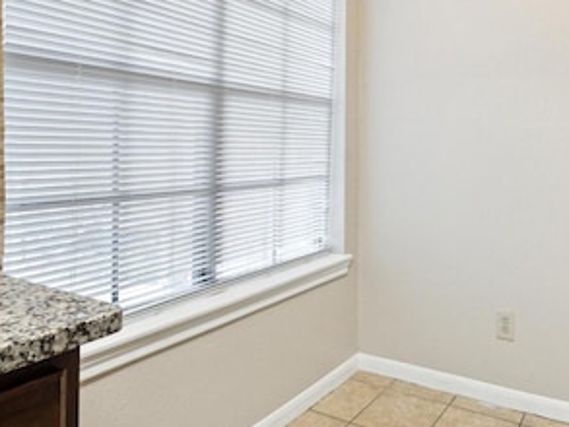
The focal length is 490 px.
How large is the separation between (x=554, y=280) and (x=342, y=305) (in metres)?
1.02

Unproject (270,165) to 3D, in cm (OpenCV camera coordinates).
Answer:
(-4, -21, 216)

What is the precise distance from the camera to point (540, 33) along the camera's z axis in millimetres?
1809

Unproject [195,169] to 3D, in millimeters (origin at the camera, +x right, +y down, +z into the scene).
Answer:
(-291, -168, 1862)

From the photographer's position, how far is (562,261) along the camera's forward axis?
1.89 metres

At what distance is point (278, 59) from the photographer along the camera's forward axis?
6.95 feet

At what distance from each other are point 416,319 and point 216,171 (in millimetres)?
1207

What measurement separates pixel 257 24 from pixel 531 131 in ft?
4.08

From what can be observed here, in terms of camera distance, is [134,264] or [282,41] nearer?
[134,264]

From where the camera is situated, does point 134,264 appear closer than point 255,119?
Yes

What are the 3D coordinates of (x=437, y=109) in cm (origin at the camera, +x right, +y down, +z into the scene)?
(73, -49, 217)

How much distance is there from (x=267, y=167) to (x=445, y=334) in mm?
1145

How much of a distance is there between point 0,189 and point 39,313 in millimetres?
632

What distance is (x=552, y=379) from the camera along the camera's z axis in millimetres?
1985

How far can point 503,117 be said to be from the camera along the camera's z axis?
1.97 meters

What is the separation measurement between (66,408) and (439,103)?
72.0 inches

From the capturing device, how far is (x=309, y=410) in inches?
90.8

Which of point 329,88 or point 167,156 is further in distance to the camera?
point 329,88

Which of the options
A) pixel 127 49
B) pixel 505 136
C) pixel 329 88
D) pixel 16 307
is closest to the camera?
pixel 16 307

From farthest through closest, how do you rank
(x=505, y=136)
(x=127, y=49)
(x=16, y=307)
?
(x=505, y=136) > (x=127, y=49) > (x=16, y=307)

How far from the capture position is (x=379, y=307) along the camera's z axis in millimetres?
2524

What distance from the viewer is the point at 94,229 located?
1.62 m

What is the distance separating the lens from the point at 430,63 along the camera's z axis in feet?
7.12
